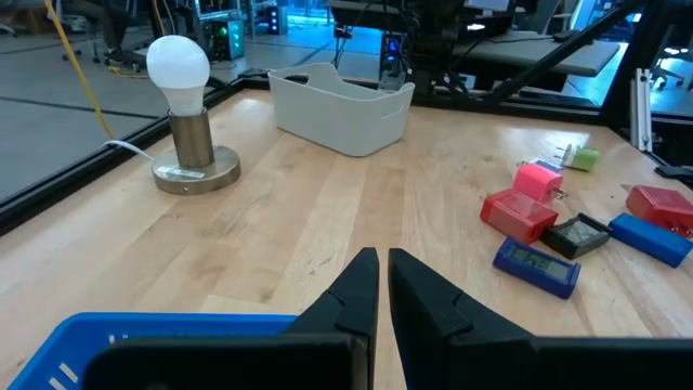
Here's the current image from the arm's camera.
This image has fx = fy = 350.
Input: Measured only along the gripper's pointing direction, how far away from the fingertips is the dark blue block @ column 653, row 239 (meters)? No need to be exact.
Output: 0.21 meters.
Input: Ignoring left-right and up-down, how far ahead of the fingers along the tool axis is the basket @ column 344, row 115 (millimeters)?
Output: 375 millimeters.
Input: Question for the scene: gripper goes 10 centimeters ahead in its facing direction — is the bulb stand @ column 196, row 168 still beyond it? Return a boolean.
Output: True
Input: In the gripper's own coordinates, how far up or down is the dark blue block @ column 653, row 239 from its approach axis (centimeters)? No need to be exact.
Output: 10 centimeters down.
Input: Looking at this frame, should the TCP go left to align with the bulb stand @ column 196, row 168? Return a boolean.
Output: True
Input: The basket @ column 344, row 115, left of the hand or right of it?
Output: Left.
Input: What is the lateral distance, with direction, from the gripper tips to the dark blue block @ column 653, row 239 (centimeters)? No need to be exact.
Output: 29 centimeters right.
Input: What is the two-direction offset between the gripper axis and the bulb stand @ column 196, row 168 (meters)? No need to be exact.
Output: 0.19 meters left, 0.05 meters down.
